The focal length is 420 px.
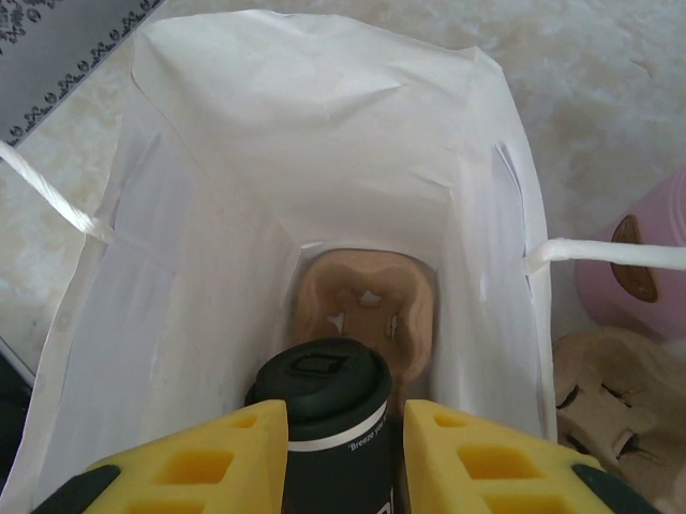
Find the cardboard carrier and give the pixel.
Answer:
(370, 295)

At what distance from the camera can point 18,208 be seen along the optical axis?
450 millimetres

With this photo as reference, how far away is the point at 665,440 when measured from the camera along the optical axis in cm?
26.4

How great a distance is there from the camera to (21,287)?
16.53 inches

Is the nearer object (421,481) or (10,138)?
(421,481)

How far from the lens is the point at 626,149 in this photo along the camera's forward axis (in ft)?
1.252

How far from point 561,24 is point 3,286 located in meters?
0.631

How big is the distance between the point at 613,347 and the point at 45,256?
1.666ft

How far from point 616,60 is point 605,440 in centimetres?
35.6

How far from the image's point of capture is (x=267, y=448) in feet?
0.240

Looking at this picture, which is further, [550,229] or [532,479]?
[550,229]

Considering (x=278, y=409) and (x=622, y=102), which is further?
(x=622, y=102)

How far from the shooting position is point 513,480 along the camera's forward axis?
0.198 ft

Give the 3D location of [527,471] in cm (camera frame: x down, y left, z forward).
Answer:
(3.3, -2.9, 6.5)

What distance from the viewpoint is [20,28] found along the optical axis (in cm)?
47.7

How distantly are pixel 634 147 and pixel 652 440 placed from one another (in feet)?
0.839

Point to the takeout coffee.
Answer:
(319, 387)

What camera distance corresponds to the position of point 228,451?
0.069 metres

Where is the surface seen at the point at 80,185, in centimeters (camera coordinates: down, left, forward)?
(-8.1, 28.2, 44.9)
